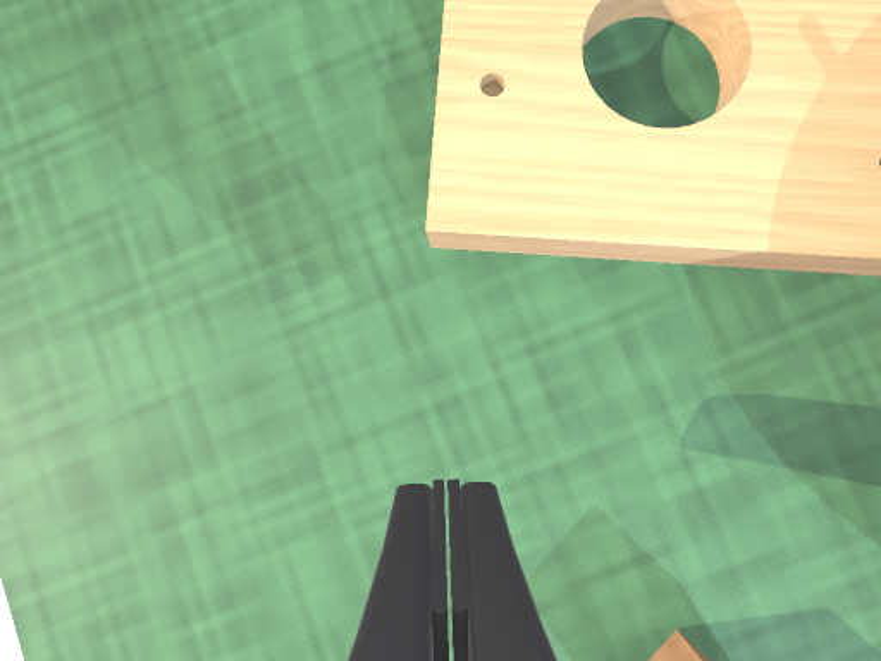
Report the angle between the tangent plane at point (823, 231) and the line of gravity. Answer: 90 degrees
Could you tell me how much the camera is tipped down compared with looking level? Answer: 84 degrees
